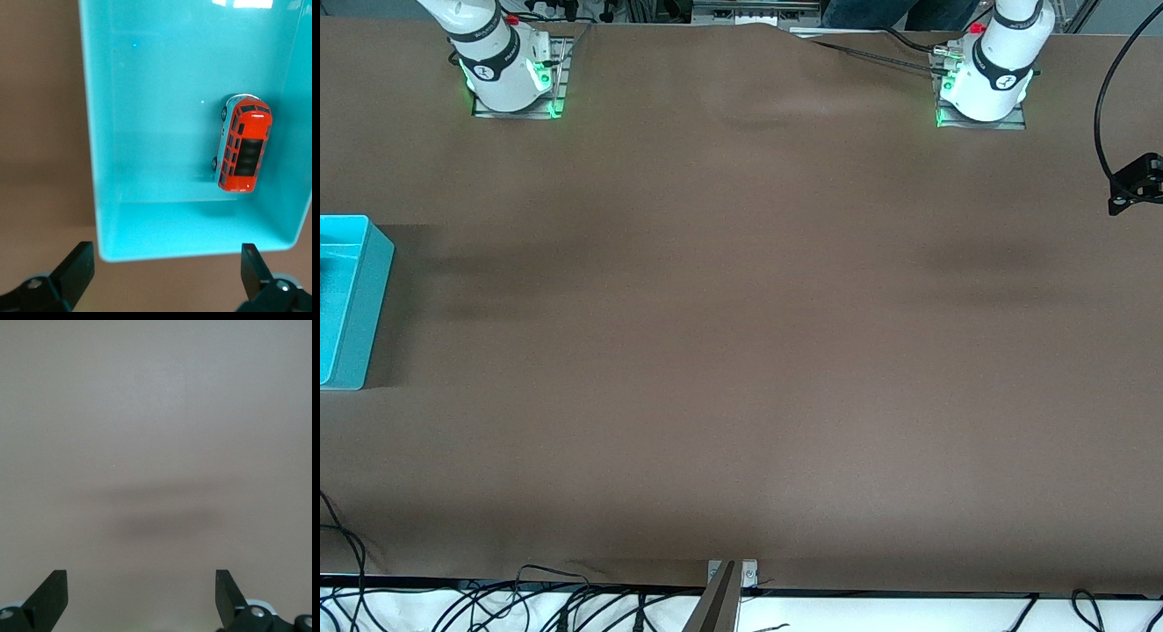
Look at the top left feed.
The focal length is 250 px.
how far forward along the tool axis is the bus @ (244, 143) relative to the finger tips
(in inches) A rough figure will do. 6 inches
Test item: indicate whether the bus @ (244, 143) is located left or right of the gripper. Right
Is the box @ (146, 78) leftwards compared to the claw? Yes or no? Yes
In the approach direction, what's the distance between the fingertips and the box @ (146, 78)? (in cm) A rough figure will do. 15 centimetres
